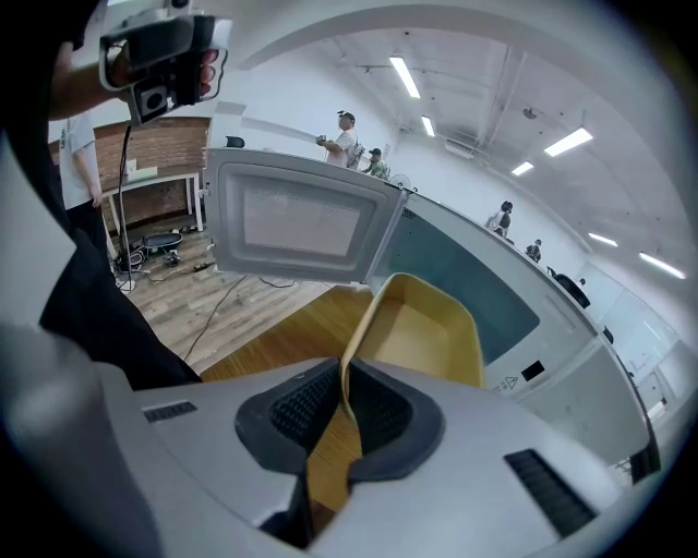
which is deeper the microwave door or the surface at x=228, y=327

The surface at x=228, y=327 is the more distant one.

